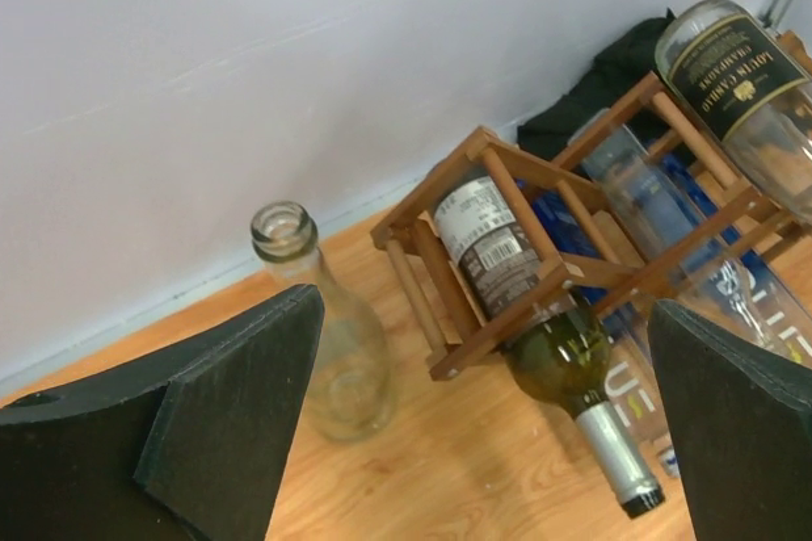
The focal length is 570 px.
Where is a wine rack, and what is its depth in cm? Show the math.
Position in the image: (403, 235)
Edge pixels: (397, 277), (726, 157)
Size in the image = √((726 − 397)² + (277 − 157)²) = 350 px
Physical size ≈ 25.6 cm
Depth = focal length × physical size / size in the image = 570 × 25.6 / 350 = 41.7 cm
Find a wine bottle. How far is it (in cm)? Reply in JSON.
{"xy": [558, 353], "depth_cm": 37.9}
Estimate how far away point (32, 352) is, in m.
0.525
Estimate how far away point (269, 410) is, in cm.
11.7
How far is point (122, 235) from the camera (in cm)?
49.0
